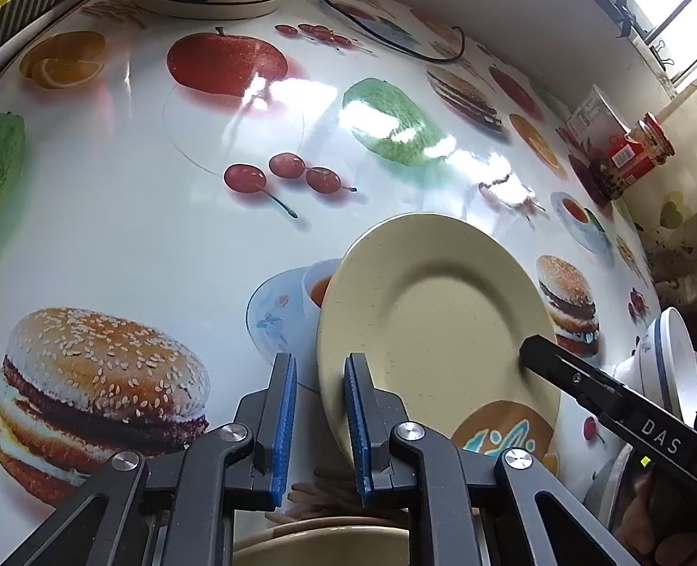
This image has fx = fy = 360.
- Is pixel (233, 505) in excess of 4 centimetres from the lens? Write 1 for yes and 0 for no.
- 1
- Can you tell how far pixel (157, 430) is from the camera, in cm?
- Approx. 10.8 centimetres
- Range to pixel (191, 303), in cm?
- Approx. 13.1 centimetres
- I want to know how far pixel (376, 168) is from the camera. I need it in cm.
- Approx. 20.2 centimetres
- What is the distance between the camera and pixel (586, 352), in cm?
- Approx. 23.2 centimetres
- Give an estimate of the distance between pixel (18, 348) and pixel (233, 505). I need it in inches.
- Approx. 4.3 inches
